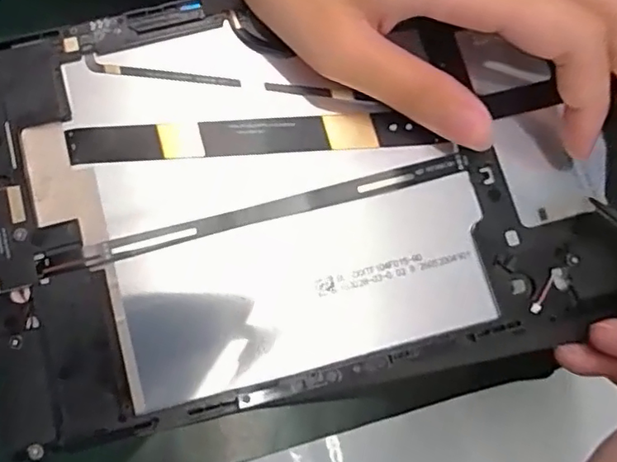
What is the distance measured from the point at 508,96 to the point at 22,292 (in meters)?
0.19

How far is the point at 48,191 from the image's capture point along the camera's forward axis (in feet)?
0.64

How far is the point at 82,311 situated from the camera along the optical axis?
190 millimetres

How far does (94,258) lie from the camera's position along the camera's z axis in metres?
0.19

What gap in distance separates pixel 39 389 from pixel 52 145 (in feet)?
0.28

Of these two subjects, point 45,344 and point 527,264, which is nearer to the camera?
point 45,344

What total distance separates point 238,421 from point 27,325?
0.14m

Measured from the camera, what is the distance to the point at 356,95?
21.7 cm

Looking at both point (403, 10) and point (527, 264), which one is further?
point (527, 264)

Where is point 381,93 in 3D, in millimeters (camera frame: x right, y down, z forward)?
(25, -50, 204)

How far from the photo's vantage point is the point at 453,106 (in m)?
0.20

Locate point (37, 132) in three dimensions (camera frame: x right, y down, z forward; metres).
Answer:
(-0.100, -0.037, 0.195)

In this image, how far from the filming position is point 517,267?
21.7 cm

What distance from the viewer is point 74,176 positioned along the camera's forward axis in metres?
0.20

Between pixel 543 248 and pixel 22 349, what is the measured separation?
187 mm

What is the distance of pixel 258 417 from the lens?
29.8 centimetres

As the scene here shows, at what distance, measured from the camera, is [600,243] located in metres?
0.22

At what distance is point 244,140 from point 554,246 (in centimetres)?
11.9

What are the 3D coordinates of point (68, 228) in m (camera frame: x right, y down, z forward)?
(-0.086, -0.001, 0.191)

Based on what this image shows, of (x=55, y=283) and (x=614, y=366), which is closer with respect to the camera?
(x=55, y=283)

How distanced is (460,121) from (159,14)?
118 millimetres
